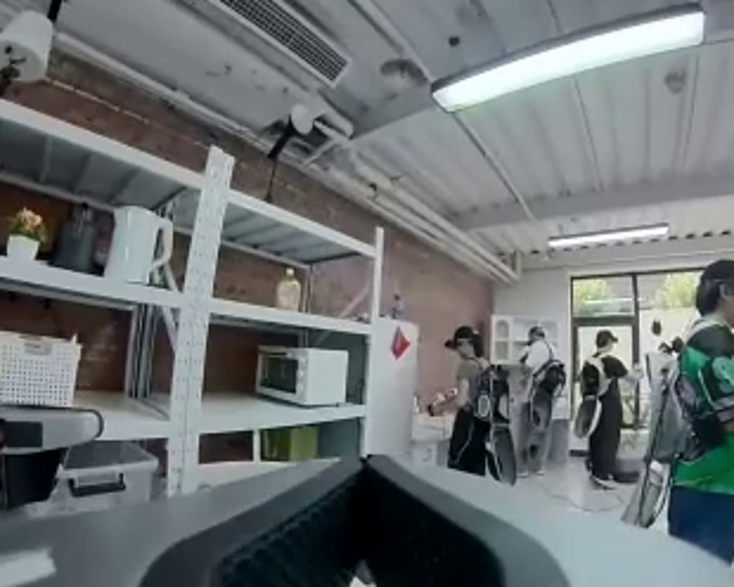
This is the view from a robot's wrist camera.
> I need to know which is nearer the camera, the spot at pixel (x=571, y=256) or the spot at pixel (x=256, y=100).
the spot at pixel (x=256, y=100)
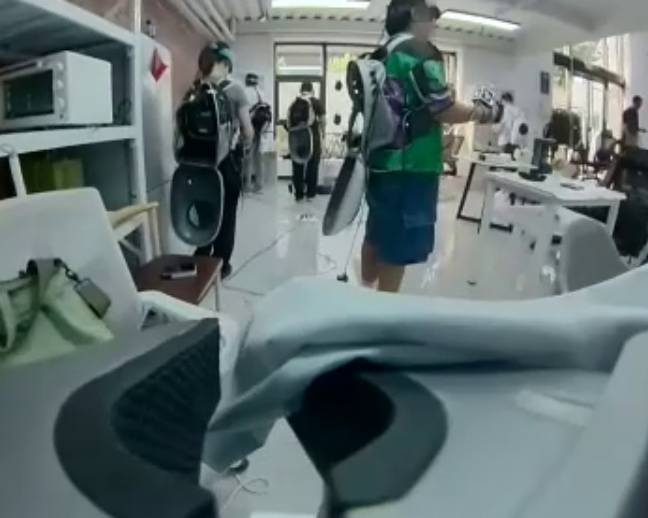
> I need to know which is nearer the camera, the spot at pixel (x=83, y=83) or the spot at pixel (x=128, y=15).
the spot at pixel (x=83, y=83)
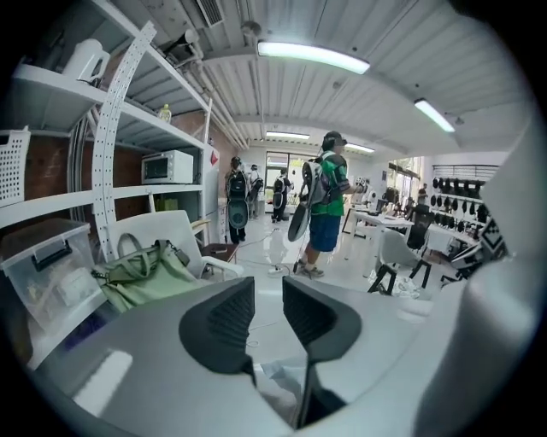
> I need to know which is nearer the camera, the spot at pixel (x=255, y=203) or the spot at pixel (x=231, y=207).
the spot at pixel (x=231, y=207)
